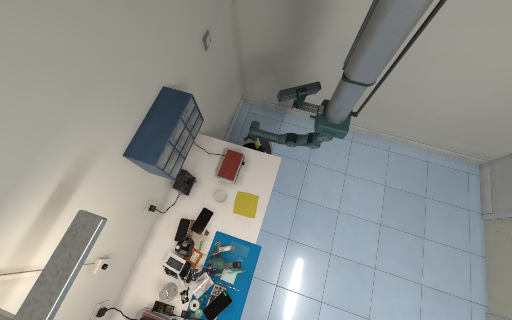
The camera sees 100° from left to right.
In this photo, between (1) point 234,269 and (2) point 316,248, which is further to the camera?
(2) point 316,248

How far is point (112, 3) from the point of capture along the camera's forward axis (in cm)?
70.0

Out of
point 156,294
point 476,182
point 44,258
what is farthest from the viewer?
point 476,182

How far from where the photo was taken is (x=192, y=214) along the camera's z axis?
140.4cm

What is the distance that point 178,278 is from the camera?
1246 millimetres

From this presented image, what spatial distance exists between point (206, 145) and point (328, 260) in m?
1.500

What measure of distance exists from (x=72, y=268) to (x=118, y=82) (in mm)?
632

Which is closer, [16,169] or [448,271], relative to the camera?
[16,169]

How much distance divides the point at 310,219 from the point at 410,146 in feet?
4.565

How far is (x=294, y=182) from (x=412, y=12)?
177.5cm

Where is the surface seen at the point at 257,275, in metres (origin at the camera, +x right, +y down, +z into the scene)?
(0.013, 1.033, 1.943)

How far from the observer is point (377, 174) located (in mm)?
2267

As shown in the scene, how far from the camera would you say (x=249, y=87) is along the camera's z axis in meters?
2.352

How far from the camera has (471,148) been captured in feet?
6.963

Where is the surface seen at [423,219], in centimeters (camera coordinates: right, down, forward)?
(162.0, 57.6, 210.1)

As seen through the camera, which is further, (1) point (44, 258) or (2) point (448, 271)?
(2) point (448, 271)

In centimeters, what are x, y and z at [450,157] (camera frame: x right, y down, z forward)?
(208.4, -2.7, 232.7)

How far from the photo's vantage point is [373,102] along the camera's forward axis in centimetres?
198.4

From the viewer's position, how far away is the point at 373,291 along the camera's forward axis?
1.890 m

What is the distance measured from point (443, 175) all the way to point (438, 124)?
62.9 centimetres

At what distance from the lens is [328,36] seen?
1.552 meters

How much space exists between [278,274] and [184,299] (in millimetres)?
963

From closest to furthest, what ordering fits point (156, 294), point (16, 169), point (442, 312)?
1. point (16, 169)
2. point (156, 294)
3. point (442, 312)
